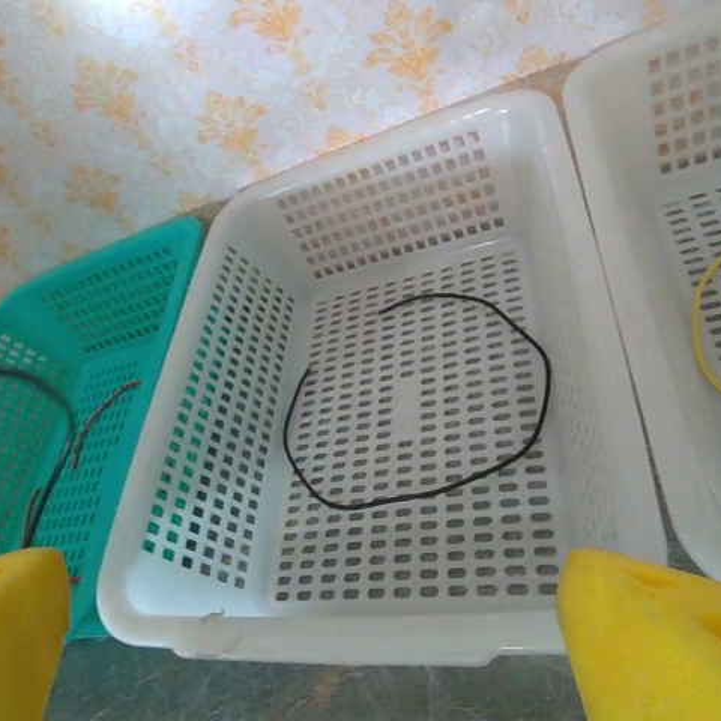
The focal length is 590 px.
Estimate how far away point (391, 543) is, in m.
0.35
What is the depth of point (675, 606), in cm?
7.1
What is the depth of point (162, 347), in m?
0.41
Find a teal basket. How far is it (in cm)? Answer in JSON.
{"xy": [90, 326], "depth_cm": 60.5}
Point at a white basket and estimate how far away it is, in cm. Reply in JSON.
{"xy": [227, 567], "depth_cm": 36.1}
